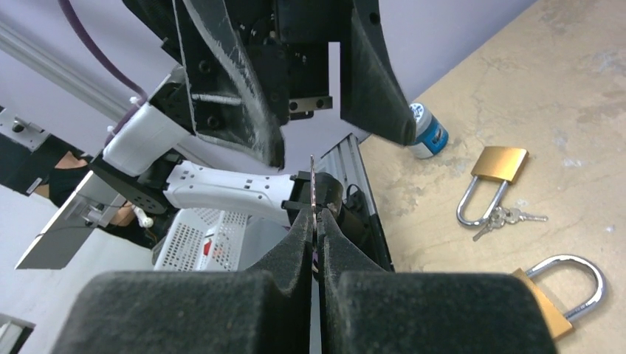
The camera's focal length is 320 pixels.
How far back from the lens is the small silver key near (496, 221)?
37.8 cm
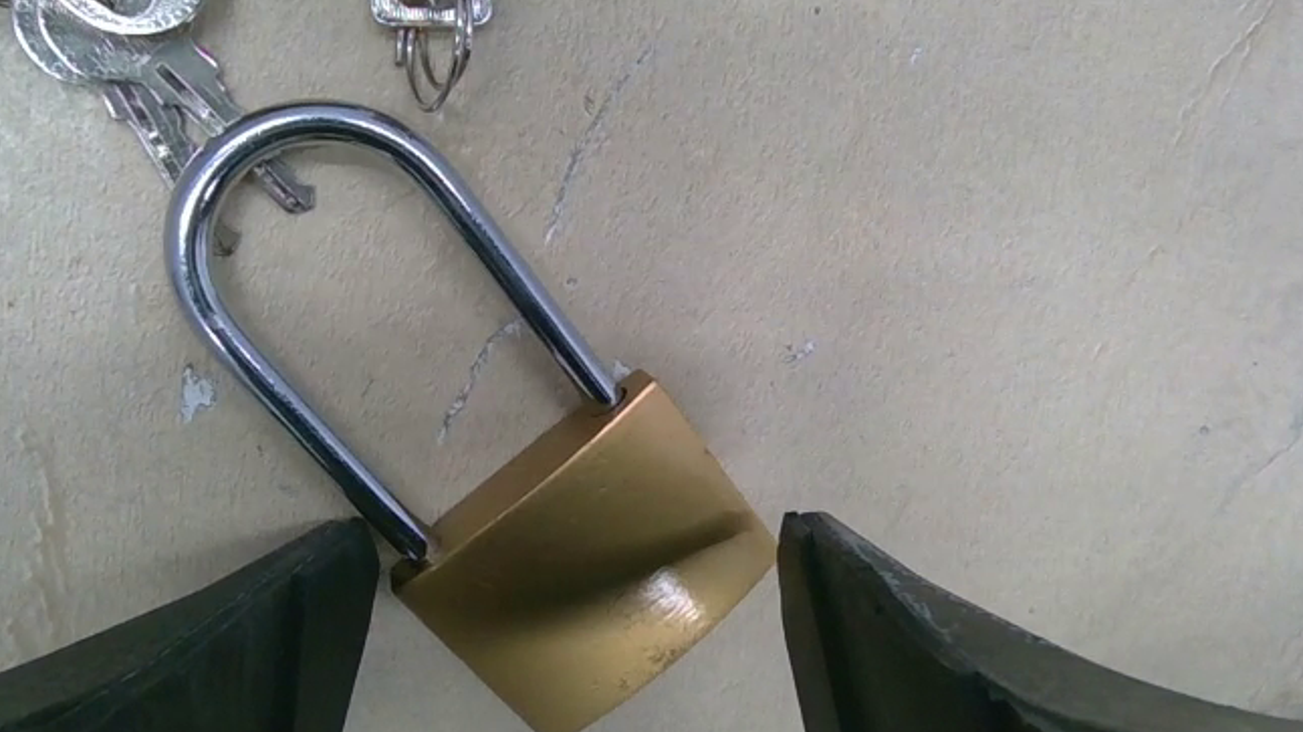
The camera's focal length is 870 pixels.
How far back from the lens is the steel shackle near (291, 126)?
12.5 cm
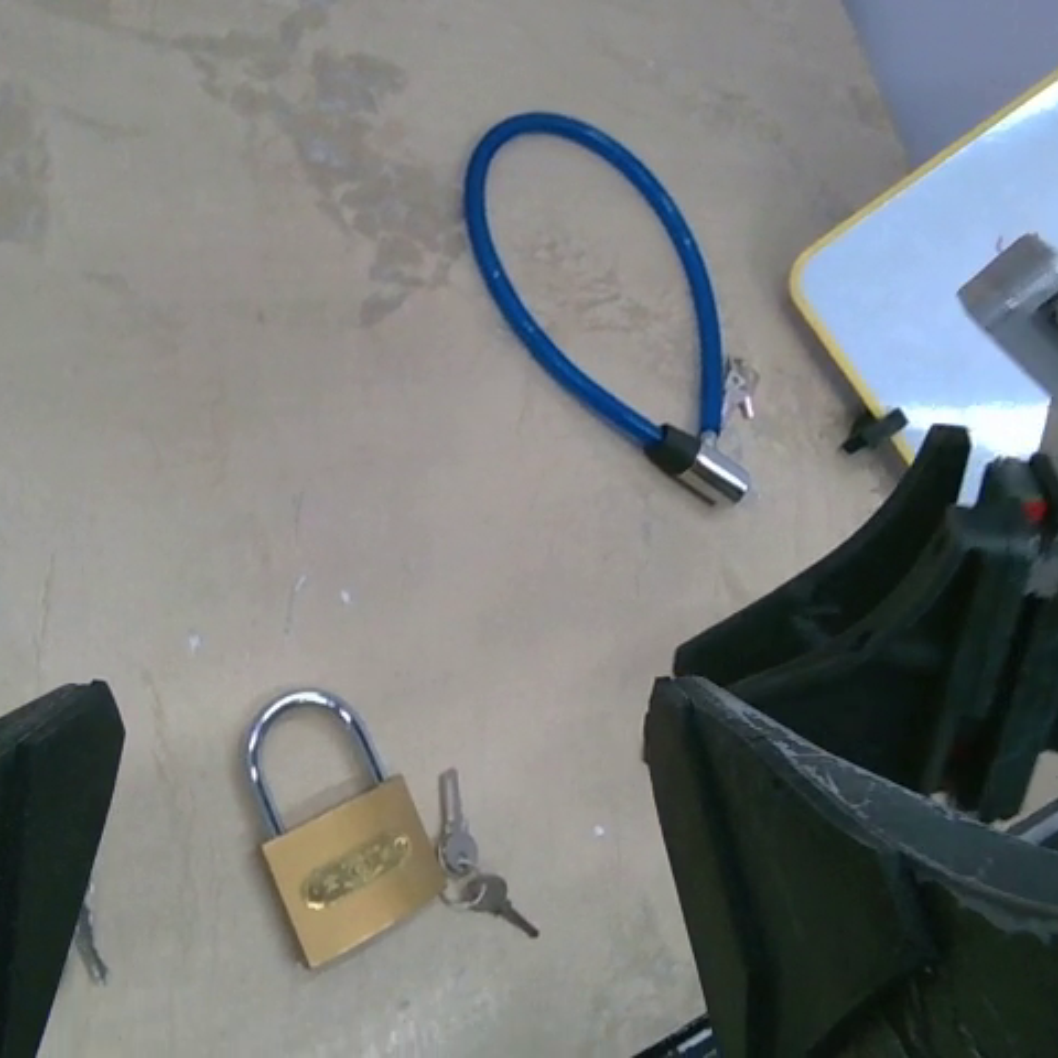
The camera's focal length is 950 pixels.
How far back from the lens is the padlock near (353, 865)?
37.1 cm
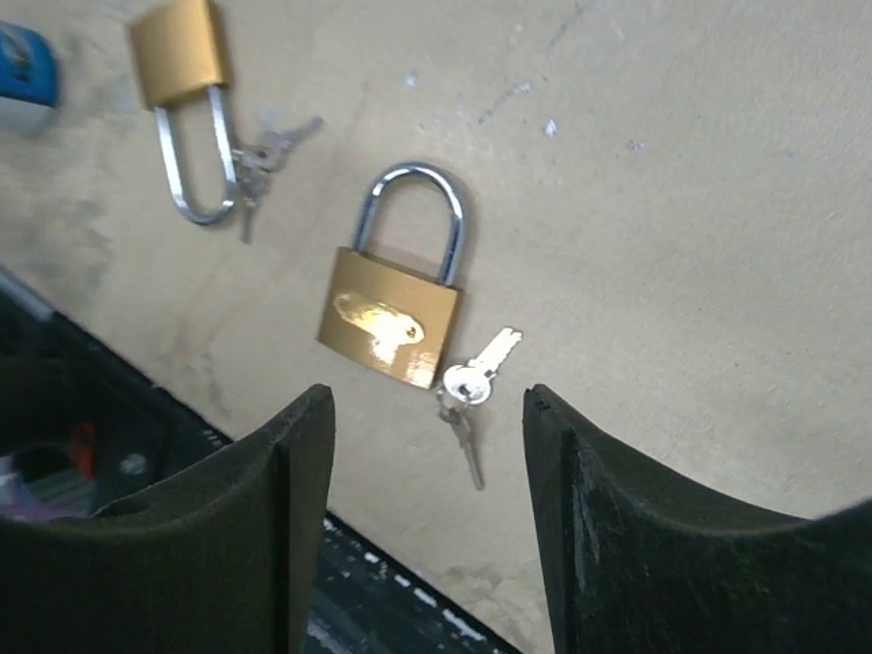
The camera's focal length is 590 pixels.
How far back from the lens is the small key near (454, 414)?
29.1 cm
